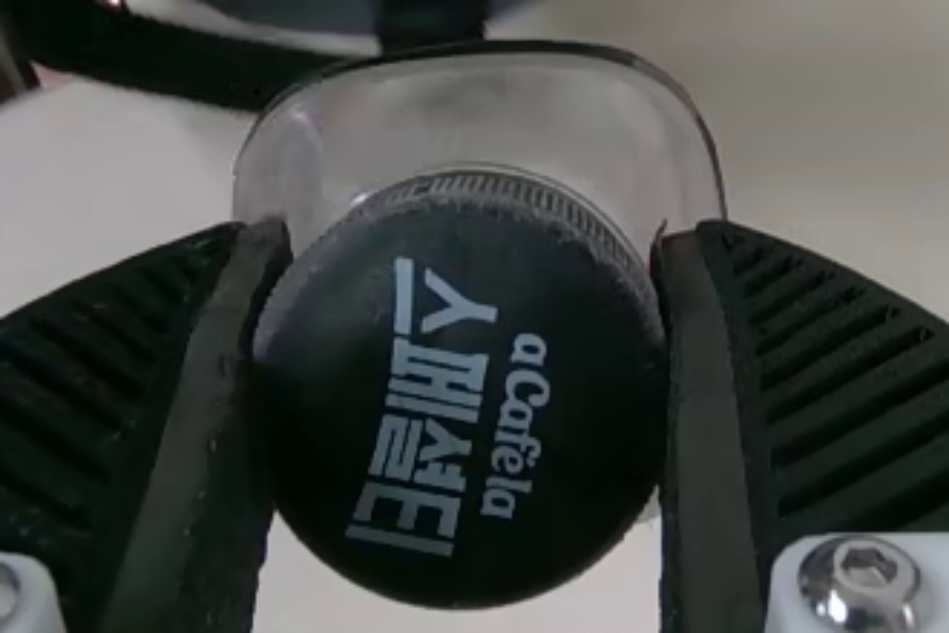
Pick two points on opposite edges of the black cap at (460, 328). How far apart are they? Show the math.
Actual size ~ 3.8 cm
Opposite edges: (460, 174), (460, 605)
Apparent size = 605 - 174 = 431 px
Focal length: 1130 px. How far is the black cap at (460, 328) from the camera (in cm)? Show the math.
Depth = focal length * actual size / apparent size = 1130 * 3.8 / 431 = 10.0 cm
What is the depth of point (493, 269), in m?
0.096
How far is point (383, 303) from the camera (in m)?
0.097
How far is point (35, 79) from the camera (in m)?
0.356
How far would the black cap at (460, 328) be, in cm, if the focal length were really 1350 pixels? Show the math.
Depth = focal length * actual size / apparent size = 1350 * 3.8 / 431 = 11.9 cm
